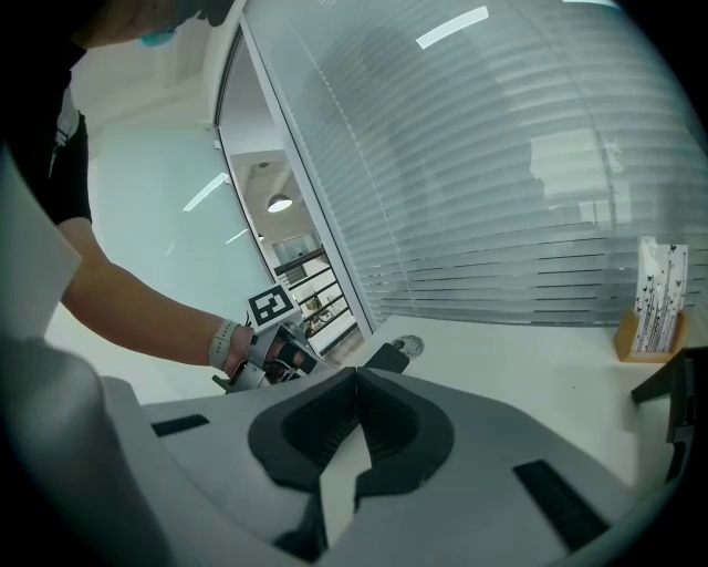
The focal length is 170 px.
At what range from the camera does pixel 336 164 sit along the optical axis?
0.328 metres

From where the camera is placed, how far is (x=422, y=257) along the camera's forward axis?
30.6cm

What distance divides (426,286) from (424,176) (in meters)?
0.205

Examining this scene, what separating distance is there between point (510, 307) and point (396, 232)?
0.251 m

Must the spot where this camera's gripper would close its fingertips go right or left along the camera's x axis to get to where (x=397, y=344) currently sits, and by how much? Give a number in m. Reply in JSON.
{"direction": "right", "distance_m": 0.085}

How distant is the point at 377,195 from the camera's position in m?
0.305

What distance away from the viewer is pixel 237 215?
1017 mm

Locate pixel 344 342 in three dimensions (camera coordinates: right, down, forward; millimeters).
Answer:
(-147, 804, 2132)

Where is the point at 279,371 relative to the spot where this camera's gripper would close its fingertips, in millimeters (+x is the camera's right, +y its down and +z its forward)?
(-91, 62, 82)

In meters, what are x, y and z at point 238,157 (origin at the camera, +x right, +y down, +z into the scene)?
(-1.105, -1.171, 1.163)

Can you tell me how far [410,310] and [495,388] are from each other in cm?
24.5

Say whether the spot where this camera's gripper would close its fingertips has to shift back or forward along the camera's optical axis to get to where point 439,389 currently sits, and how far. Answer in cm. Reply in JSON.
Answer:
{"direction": "back", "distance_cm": 4.0}

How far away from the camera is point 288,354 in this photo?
0.626 ft

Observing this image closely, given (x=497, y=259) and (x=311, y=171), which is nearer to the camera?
(x=497, y=259)

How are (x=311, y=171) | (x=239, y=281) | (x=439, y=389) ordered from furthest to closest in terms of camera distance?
(x=239, y=281), (x=311, y=171), (x=439, y=389)

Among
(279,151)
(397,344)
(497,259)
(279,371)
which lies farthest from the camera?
(279,151)

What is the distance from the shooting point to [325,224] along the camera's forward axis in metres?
0.433

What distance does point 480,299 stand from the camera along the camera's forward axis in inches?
10.19

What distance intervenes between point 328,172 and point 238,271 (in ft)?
3.357

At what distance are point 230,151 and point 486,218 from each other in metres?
1.895

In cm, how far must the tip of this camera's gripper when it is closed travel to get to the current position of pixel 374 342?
24.3

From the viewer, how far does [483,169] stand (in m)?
0.172

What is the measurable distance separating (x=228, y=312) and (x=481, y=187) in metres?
1.332

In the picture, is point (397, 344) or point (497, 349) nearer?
point (497, 349)

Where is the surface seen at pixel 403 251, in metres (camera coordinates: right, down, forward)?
(0.096, -0.061, 0.329)

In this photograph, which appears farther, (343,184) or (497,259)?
(343,184)

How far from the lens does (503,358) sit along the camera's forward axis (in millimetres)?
174
